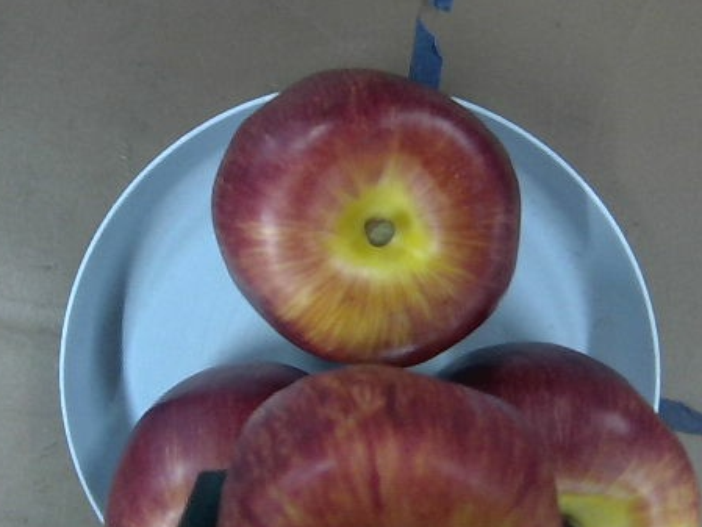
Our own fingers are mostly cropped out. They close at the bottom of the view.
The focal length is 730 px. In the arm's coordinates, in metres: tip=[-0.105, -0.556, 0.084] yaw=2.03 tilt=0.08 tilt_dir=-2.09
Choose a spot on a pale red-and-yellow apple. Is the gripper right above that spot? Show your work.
Pale red-and-yellow apple: pixel (627, 487)
Spot straight below the gripper: (355, 407)
Error right in the image ≈ 0.062 m
Error up in the image ≈ 0.001 m
Image right, in the arm's axes = (cos(yaw), sin(yaw)) = (cos(2.03), sin(2.03)) = (-0.443, 0.896)
Image up, in the arm's axes = (-sin(yaw), cos(yaw)) = (-0.896, -0.443)
Move = error right · image right + error up · image up = 0.062 · (-0.443, 0.896) + 0.001 · (-0.896, -0.443) = (-0.028, 0.055) m
Target = tip + move = (-0.105, -0.556) + (-0.028, 0.055) = (-0.133, -0.501) m
Length of the move = √((-0.028)² + 0.055²) = 0.062 m
Lined up (within 0.02 m)? 0.062 ≥ 0.02, so no
